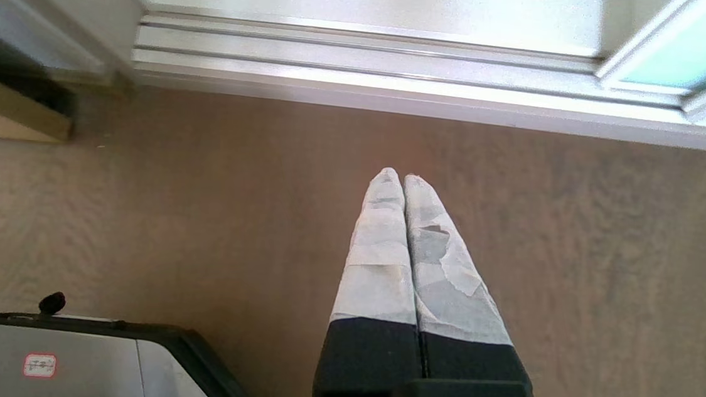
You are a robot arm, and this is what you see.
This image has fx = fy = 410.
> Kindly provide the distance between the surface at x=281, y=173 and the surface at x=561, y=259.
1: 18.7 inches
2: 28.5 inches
1
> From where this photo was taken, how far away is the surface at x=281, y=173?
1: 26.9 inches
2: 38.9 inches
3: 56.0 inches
1
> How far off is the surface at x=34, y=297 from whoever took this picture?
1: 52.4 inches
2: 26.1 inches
2
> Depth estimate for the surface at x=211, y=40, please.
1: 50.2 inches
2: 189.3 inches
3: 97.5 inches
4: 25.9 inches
4
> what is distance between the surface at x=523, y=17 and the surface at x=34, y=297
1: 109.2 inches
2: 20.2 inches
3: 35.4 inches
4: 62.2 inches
3
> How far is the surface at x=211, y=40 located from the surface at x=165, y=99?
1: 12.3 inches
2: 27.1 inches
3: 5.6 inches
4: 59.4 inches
3
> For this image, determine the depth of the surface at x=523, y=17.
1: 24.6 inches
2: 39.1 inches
1
